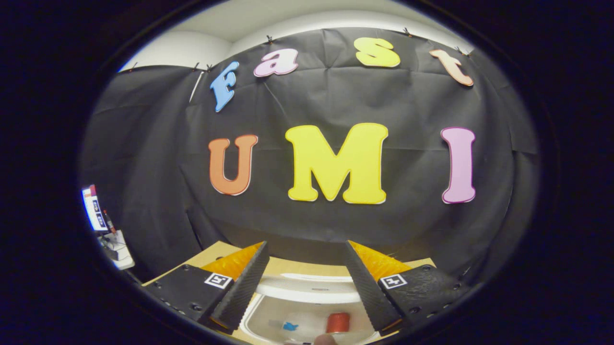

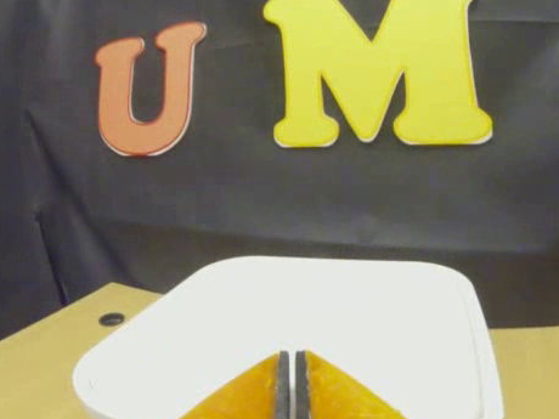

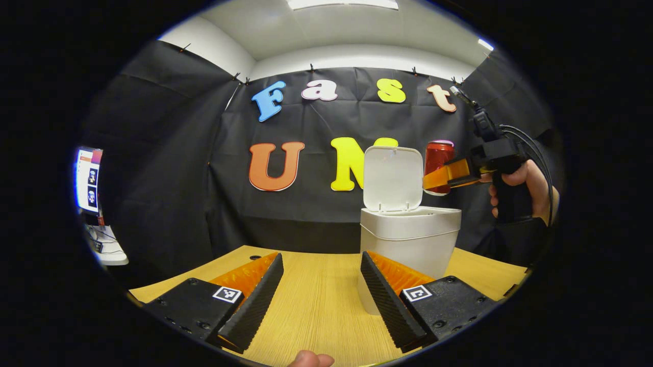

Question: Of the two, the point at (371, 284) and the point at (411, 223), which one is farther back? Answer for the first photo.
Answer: That's the point at (411, 223).

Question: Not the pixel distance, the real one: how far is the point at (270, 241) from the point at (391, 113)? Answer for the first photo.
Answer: ~770 millimeters

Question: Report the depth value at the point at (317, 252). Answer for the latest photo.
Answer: Approximately 718 millimeters.

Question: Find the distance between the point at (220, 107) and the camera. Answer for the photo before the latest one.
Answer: That's 690 millimeters.

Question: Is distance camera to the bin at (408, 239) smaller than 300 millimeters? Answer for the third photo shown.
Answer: Yes.

